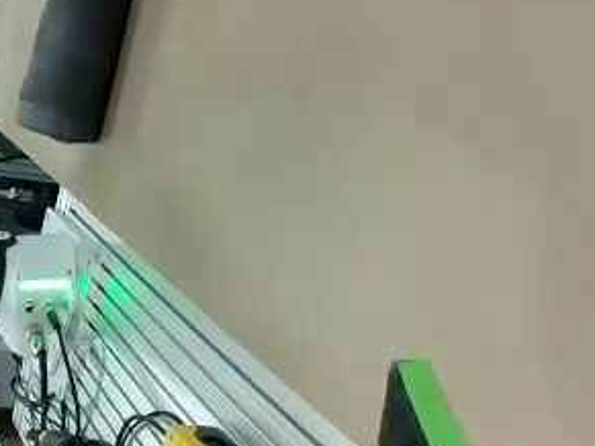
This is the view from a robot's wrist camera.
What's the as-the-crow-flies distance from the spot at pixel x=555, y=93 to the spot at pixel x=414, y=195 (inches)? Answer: 3.6 in
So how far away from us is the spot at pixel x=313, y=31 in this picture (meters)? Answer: 0.443 m
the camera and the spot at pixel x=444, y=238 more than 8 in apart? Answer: yes
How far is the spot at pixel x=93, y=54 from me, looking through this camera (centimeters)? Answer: 64.8 cm
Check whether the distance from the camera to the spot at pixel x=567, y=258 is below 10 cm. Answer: no
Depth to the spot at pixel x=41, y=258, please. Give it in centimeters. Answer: 105.2 cm
